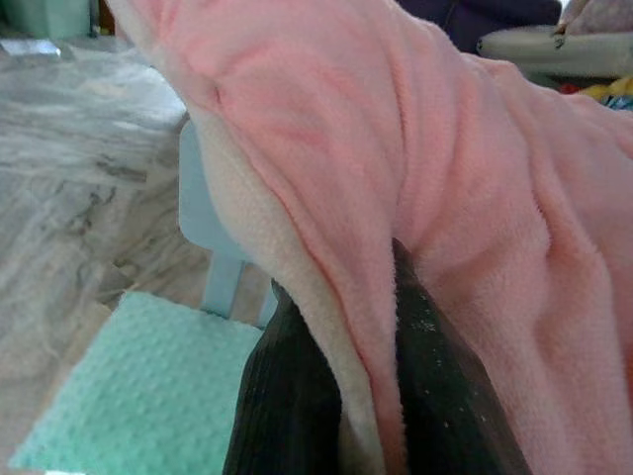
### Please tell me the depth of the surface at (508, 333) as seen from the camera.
Roughly 8.4 cm.

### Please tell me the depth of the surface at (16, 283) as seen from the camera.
Roughly 99.0 cm.

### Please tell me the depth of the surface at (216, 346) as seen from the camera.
Roughly 57.0 cm.

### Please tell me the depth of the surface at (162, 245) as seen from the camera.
Roughly 120.6 cm.

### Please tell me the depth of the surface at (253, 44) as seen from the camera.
Roughly 8.8 cm.

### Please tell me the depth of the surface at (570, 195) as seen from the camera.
Roughly 11.4 cm.

